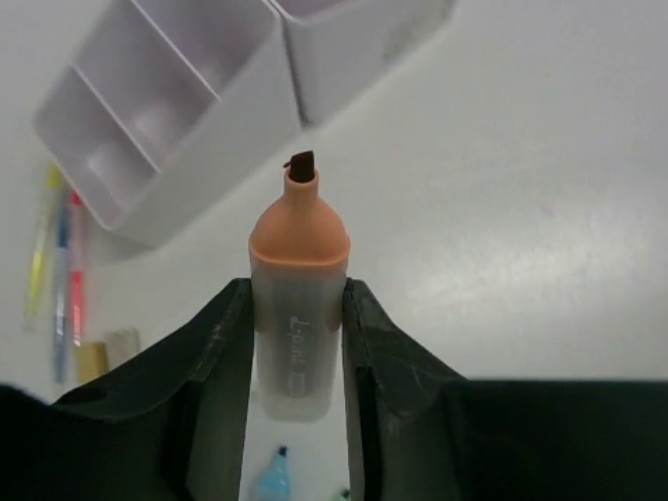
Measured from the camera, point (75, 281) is 15 inches away.
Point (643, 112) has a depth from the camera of 15 inches.
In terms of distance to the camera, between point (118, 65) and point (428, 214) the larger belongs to point (428, 214).
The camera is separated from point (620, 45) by 16 inches.
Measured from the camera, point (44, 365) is 15 inches away.
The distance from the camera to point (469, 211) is 15 inches.
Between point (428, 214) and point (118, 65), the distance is 9 inches.
